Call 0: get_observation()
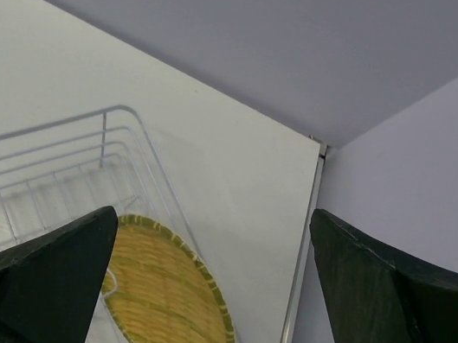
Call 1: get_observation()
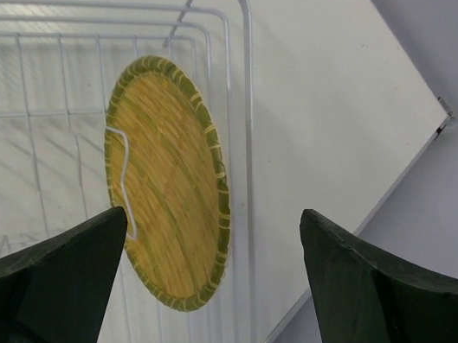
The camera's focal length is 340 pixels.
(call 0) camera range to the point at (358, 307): 9.5 cm
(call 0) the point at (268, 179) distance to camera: 53.3 cm
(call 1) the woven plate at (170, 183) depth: 23.3 cm
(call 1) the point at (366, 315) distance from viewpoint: 8.0 cm
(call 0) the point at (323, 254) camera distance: 13.0 cm
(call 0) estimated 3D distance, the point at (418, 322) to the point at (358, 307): 3.0 cm
